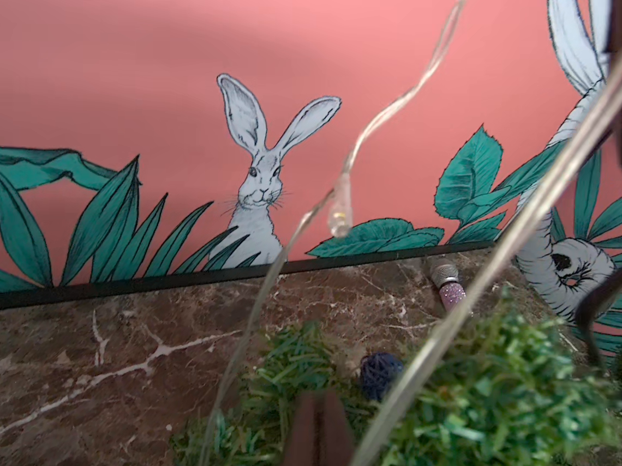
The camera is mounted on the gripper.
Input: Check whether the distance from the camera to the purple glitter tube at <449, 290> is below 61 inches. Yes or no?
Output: Yes.
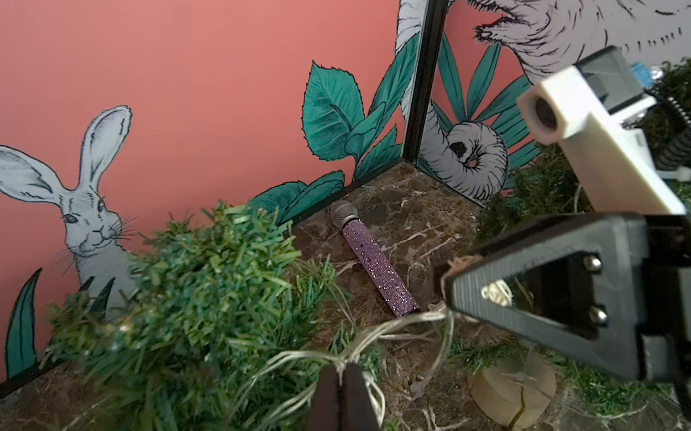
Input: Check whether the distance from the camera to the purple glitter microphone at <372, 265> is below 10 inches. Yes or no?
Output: No.
